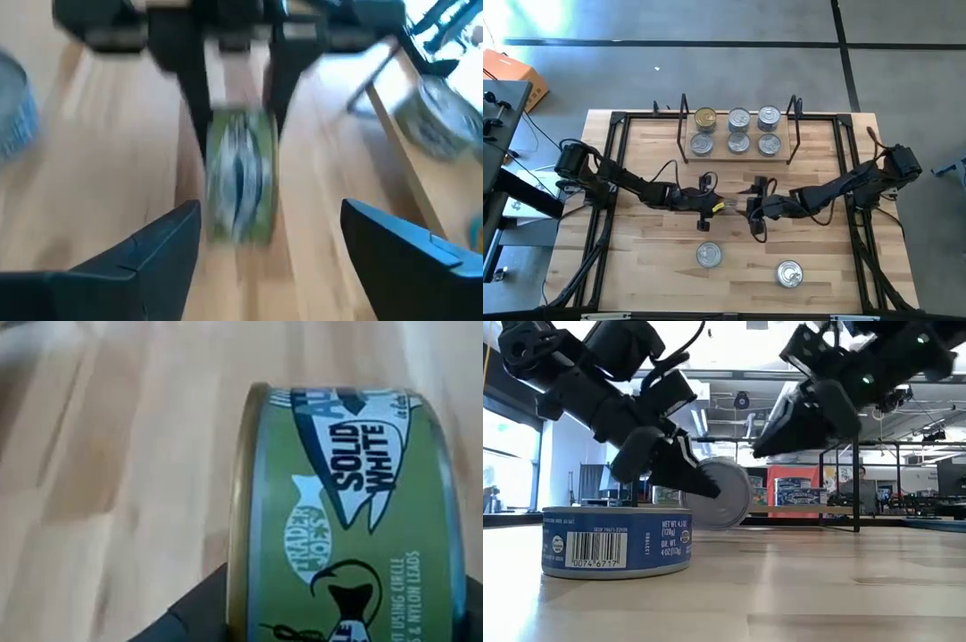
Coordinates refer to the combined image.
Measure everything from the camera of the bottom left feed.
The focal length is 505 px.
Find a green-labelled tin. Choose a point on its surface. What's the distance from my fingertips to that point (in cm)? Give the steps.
Where the fingertips would meet: pixel (329, 573), depth ≈ 11.0 cm
Green-labelled tin: pixel (345, 574), depth ≈ 7.4 cm
Forward = object depth - fingertip depth = 7.4 - 11.0 = -3.6 cm
Right of the fingertips ≈ -0.1 cm
Down from the fingertips ≈ -0.6 cm
Straight-line distance = √(forward² + right² + down²) = √((-3.6)² + (-0.1)² + (-0.6)²) = 3.7 cm
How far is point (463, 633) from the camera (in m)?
0.071
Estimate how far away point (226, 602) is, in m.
0.078
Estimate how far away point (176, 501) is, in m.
0.210
